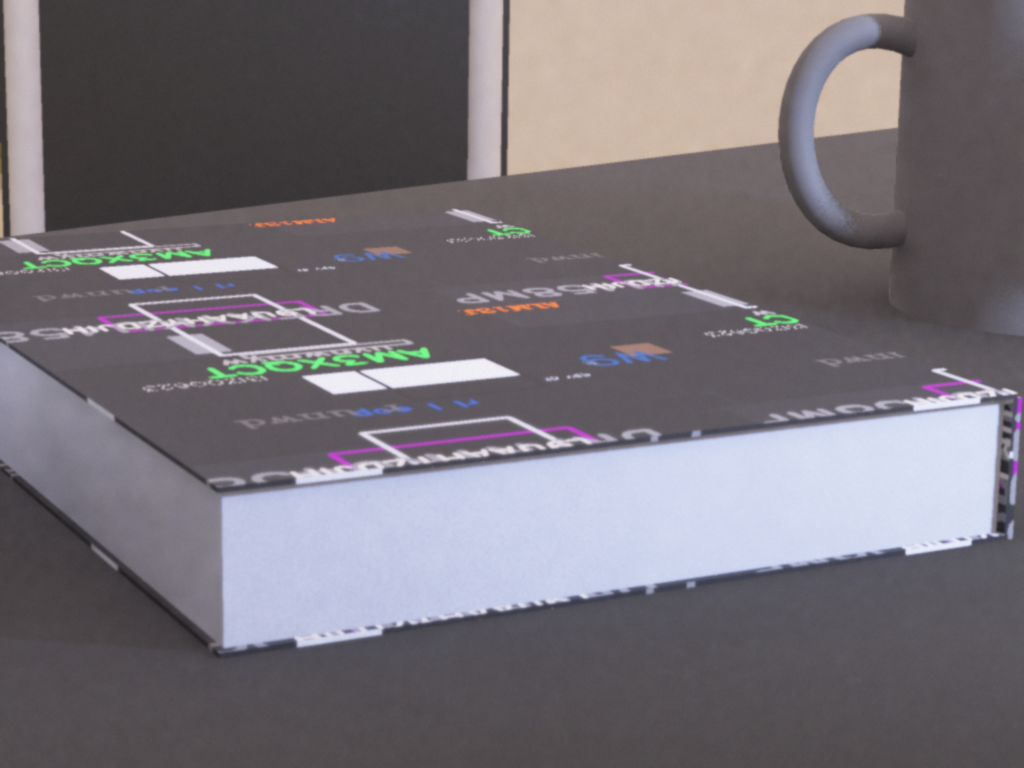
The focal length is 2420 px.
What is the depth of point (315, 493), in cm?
39.9
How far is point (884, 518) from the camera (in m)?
0.46
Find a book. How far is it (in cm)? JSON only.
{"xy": [458, 426], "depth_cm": 43.0}
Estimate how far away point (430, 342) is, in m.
0.50
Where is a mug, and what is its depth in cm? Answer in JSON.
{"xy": [938, 157], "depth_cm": 66.3}
